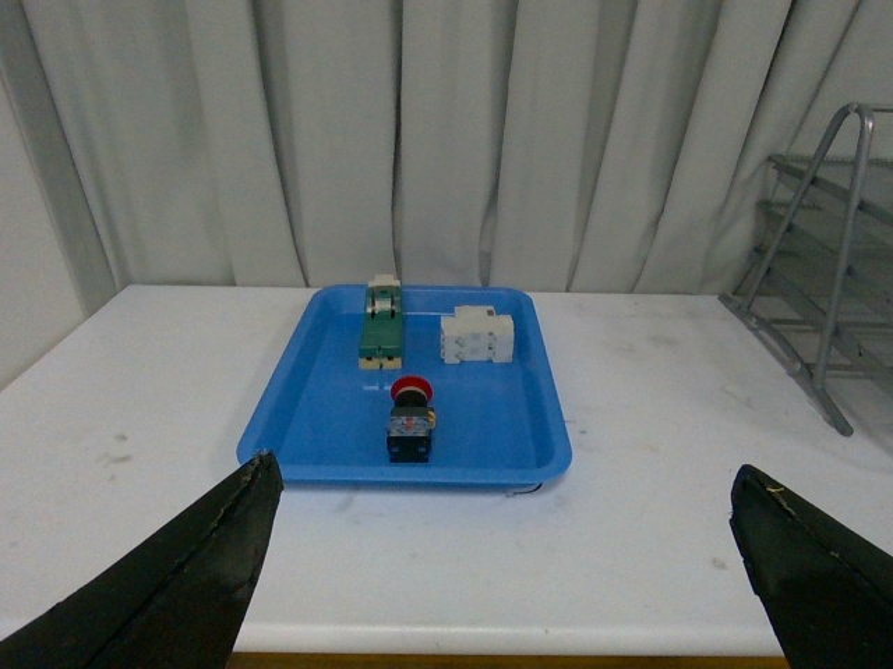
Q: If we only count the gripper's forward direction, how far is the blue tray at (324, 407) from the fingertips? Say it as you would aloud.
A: Thirty-five centimetres
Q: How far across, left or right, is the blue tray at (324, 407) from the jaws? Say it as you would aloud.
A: Left twelve centimetres
